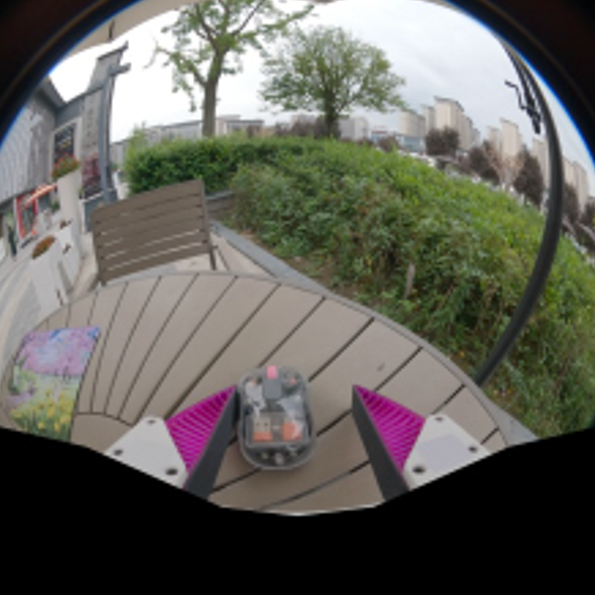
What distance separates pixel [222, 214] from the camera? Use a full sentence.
The z-distance from the camera to pixel [222, 214] is 2.870 metres.
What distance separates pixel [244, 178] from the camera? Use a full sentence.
The z-distance from the camera to pixel [244, 178] is 2.352 metres.
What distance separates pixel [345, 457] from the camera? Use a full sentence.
The z-distance from the camera to pixel [345, 457] is 0.159 metres.
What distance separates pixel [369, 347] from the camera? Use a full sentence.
The z-distance from the camera to pixel [369, 347] is 0.259 metres.
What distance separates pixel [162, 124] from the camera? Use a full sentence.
The z-distance from the camera to pixel [162, 124] is 3.326 metres.
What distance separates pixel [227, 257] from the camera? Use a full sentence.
The z-distance from the camera to pixel [227, 257] is 0.721 metres.
